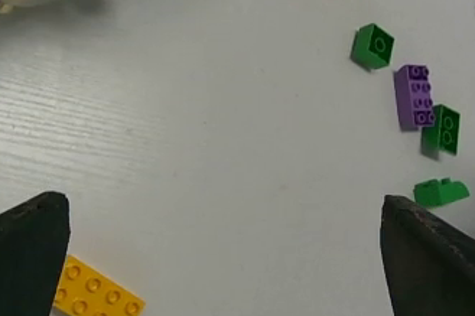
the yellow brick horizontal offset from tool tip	Left: 3.5 inches
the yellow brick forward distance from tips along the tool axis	2.9 inches
